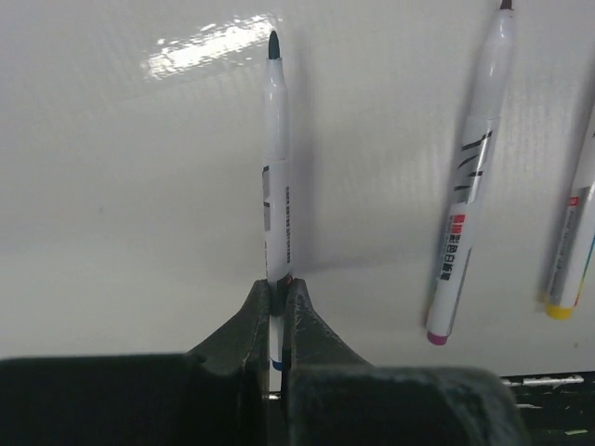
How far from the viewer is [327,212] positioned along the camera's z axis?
14.3 centimetres

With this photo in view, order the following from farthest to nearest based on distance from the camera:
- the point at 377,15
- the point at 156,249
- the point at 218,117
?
the point at 156,249 → the point at 218,117 → the point at 377,15

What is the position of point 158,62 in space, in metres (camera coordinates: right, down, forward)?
(-0.049, -0.056, 0.122)

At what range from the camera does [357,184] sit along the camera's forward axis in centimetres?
13.6

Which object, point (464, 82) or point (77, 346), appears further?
point (77, 346)

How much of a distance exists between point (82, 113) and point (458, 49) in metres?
0.133

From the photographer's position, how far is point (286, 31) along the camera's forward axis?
4.44 inches

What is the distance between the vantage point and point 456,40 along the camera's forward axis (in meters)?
0.108

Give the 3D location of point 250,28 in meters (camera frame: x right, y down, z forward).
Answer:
(-0.016, -0.063, 0.114)

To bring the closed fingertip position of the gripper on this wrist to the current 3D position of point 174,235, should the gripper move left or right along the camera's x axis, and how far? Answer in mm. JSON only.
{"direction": "left", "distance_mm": 48}

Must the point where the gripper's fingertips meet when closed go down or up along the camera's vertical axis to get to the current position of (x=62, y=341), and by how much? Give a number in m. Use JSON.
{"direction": "down", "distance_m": 0.041}

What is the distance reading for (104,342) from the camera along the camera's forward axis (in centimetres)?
20.1

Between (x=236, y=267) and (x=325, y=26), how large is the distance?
0.334ft

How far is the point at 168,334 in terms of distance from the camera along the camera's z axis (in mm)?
191

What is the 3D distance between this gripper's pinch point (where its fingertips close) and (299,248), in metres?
0.018

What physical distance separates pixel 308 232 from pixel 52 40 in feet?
0.371

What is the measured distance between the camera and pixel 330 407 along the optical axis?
32 millimetres

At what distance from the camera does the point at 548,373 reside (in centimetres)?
17.3

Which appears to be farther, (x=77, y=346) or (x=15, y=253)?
(x=77, y=346)

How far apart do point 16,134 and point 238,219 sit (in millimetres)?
94

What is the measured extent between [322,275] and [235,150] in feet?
0.212

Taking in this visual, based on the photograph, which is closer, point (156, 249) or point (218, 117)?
point (218, 117)

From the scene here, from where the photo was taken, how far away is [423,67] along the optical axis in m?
0.113

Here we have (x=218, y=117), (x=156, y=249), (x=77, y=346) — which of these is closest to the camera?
(x=218, y=117)

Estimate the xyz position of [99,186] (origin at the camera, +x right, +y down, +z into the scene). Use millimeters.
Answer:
(-84, -17, 150)

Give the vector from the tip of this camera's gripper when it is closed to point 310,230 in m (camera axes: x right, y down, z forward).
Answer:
(0.011, -0.023, 0.000)

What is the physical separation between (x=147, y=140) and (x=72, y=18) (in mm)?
44
